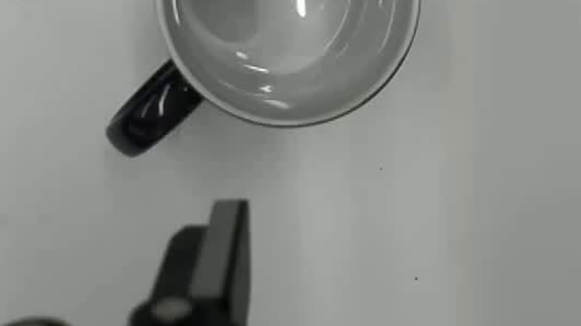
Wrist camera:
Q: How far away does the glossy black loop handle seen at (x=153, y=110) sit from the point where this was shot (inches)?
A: 10.2 inches
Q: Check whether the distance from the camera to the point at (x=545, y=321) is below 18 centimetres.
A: No
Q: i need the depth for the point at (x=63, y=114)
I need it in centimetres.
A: 35.0 centimetres
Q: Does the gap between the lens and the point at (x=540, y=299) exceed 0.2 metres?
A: Yes
